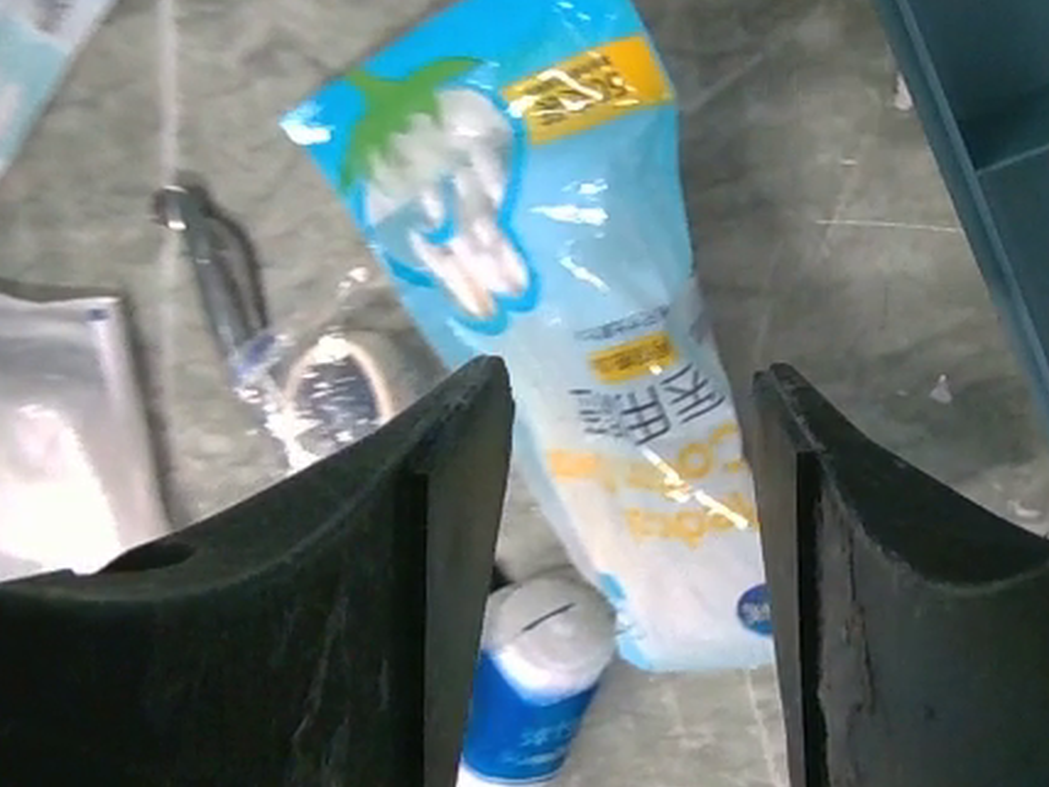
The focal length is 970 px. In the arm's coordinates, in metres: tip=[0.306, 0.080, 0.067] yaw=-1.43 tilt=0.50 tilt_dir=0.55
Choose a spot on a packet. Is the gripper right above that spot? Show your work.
Packet: pixel (498, 150)
Going straight down, the gripper lands at: (678, 303)
Error right in the picture ≈ -0.033 m
Error up in the picture ≈ 0.025 m
Picture right, in the arm's axes = (cos(yaw), sin(yaw)) = (cos(-1.43), sin(-1.43)) = (0.140, -0.990)
Picture up, in the arm's axes = (-sin(yaw), cos(yaw)) = (0.990, 0.140)
Move = error right × picture right + error up × picture up = -0.033 × (0.140, -0.990) + 0.025 × (0.990, 0.140) = (0.020, 0.036) m
New position = tip + move = (0.306, 0.080) + (0.020, 0.036) = (0.326, 0.116) m
Length of the move = √(0.020² + 0.036²) = 0.041 m
Lined up (within 0.02 m)? 0.041 ≥ 0.02, so no
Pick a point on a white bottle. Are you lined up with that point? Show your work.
White bottle: pixel (547, 641)
Going straight down, the gripper lands at: (678, 303)
Error right in the picture ≈ -0.032 m
Error up in the picture ≈ -0.100 m
Picture right, in the arm's axes = (cos(yaw), sin(yaw)) = (cos(-1.43), sin(-1.43)) = (0.140, -0.990)
Picture up, in the arm's axes = (-sin(yaw), cos(yaw)) = (0.990, 0.140)
Move = error right × picture right + error up × picture up = -0.032 × (0.140, -0.990) + (-0.100) × (0.990, 0.140) = (-0.103, 0.018) m
New position = tip + move = (0.306, 0.080) + (-0.103, 0.018) = (0.203, 0.098) m
Length of the move = √((-0.103)² + 0.018²) = 0.105 m
Lined up (within 0.02 m)? 0.105 ≥ 0.02, so no
